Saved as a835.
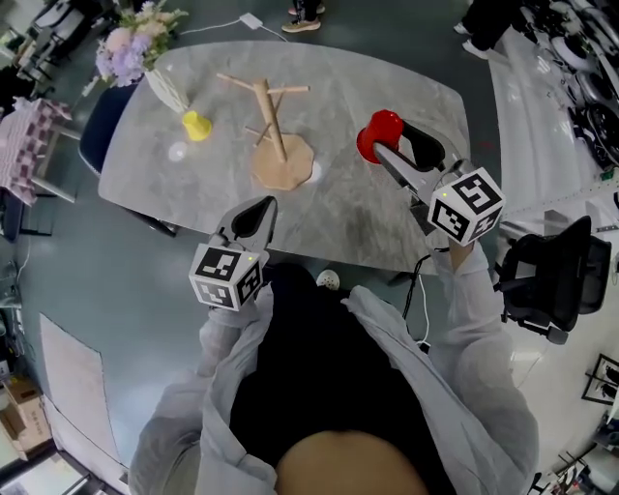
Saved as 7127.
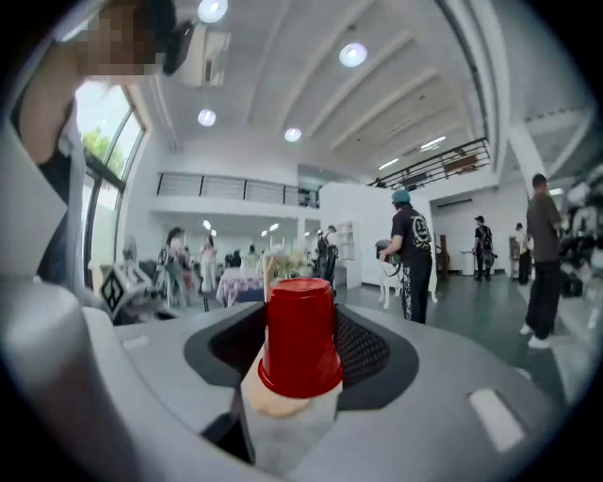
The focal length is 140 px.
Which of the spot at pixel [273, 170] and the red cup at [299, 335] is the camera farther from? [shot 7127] the spot at pixel [273, 170]
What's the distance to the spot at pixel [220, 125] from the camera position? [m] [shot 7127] approx. 4.42 m
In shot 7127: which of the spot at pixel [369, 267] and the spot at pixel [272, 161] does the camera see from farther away the spot at pixel [272, 161]
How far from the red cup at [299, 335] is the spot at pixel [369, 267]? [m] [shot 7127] approx. 4.10 m
